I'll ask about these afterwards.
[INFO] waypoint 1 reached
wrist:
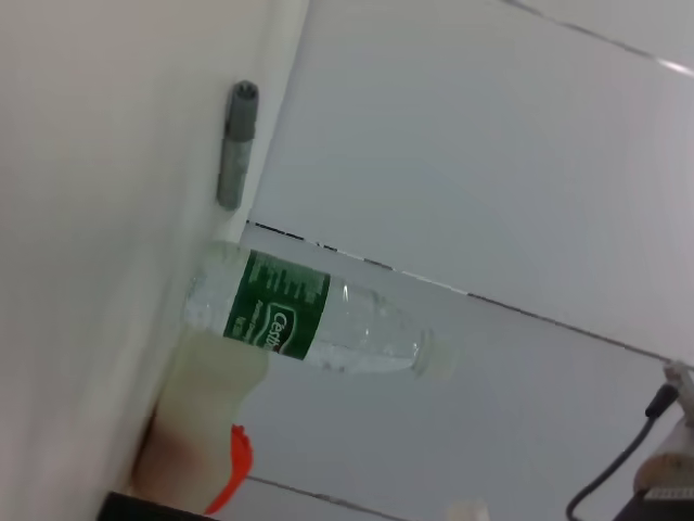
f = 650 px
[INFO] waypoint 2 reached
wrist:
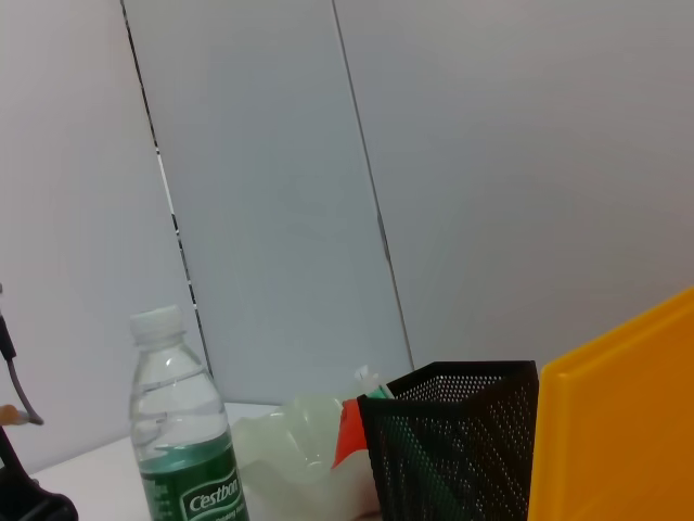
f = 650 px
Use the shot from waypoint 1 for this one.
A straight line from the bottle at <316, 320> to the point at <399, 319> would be 5.9 cm long.
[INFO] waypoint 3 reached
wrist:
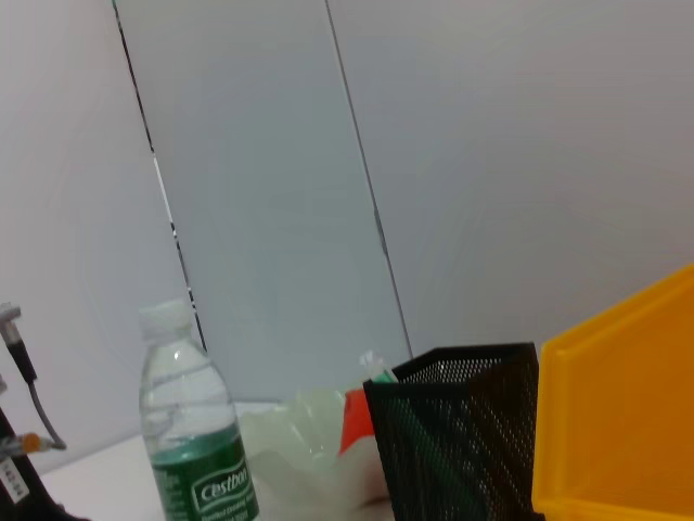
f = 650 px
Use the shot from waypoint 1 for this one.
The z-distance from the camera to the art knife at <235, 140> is 31.5 cm.
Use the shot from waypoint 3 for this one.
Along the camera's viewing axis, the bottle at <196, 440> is 40.8 cm out.
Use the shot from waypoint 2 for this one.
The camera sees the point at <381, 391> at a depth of 35.2 cm.
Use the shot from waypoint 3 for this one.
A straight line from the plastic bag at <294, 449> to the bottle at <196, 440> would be 18.4 cm long.
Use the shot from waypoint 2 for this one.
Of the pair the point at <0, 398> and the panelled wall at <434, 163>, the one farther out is the point at <0, 398>.
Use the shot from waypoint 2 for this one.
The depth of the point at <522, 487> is 33.6 cm.
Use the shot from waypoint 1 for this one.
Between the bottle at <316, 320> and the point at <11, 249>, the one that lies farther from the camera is the bottle at <316, 320>.
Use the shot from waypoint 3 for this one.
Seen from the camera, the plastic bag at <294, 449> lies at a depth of 57.8 cm.
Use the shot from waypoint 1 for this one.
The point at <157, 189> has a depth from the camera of 20.9 cm.
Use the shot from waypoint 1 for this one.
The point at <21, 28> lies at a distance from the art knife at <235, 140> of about 23.0 cm.
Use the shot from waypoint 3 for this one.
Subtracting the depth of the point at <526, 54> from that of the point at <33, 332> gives 28.9 cm.
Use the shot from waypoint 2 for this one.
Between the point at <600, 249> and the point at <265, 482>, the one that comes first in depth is the point at <265, 482>.
